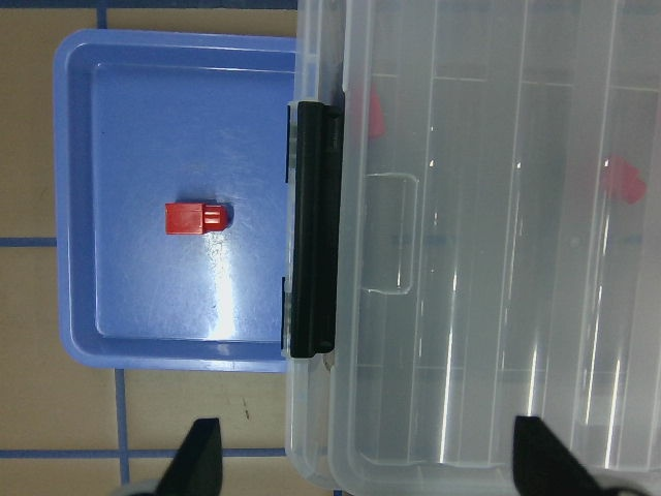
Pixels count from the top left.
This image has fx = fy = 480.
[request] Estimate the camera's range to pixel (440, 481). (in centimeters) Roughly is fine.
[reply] 35 centimeters
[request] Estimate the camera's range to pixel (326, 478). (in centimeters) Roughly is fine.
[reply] 35 centimeters
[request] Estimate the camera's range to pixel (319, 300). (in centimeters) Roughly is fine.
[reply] 34 centimeters
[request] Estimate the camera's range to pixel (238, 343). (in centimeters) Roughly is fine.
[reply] 52 centimeters
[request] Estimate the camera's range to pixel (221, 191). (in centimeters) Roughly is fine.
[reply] 50 centimeters
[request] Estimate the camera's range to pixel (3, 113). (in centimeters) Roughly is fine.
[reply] 49 centimeters
